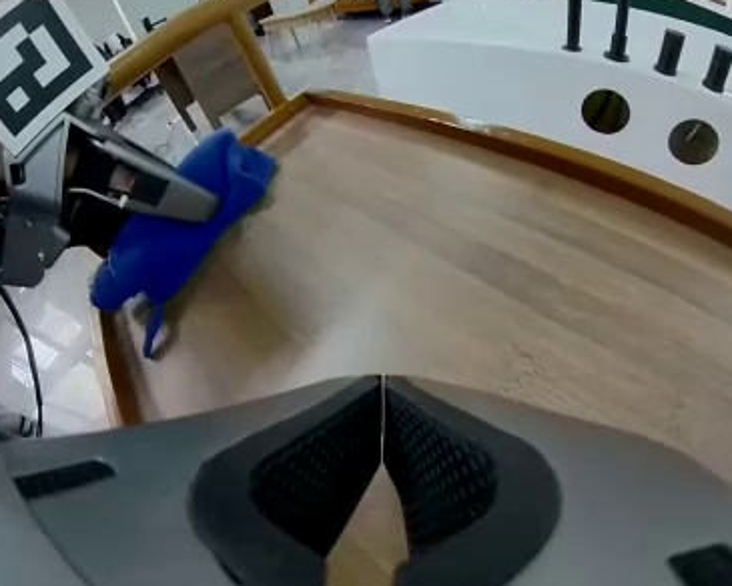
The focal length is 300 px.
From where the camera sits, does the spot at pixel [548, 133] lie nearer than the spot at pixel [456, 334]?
no
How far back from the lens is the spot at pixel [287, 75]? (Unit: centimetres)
225.5
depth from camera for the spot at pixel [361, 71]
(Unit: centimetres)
189.5
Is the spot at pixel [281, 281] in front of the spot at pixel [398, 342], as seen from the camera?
no
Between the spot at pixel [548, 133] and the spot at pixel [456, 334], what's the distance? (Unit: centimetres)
72.1
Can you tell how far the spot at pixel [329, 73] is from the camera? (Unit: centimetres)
203.2
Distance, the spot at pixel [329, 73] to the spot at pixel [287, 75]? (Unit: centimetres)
51.1
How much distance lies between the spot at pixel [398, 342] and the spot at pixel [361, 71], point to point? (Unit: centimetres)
241.7
